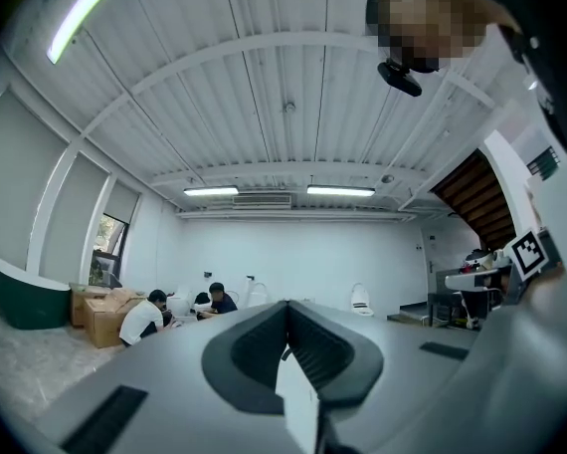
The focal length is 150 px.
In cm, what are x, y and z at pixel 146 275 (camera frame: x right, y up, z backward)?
(-300.8, -107.1, -254.5)

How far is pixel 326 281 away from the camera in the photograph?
314.5 cm

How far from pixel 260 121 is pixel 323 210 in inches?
87.45

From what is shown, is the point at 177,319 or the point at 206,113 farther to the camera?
the point at 177,319

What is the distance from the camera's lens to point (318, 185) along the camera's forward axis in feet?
7.620

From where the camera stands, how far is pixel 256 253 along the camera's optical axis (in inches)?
135.99

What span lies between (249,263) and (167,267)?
211.6cm

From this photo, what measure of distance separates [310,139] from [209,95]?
1.353 m

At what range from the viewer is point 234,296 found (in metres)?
2.872

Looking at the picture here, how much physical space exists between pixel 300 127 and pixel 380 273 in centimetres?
341.1

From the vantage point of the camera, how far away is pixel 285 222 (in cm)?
362.4

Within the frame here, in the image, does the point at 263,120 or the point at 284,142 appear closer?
the point at 263,120

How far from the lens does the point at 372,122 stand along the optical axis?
145.0 cm

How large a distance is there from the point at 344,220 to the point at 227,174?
276.6 centimetres

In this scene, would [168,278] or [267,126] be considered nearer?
[267,126]

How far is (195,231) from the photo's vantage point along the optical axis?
372.5cm

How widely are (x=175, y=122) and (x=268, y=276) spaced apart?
3250 mm

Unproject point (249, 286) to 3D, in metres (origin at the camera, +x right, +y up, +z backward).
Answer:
(-0.761, -1.318, -3.165)

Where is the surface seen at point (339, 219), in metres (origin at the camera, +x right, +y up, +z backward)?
(1.344, 0.178, -3.462)

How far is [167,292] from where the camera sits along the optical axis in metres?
3.020

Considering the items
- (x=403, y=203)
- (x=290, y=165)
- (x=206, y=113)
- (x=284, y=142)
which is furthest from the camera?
(x=403, y=203)

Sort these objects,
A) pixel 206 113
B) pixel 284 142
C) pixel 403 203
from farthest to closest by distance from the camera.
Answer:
pixel 403 203, pixel 284 142, pixel 206 113

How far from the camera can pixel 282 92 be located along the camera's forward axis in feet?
4.053
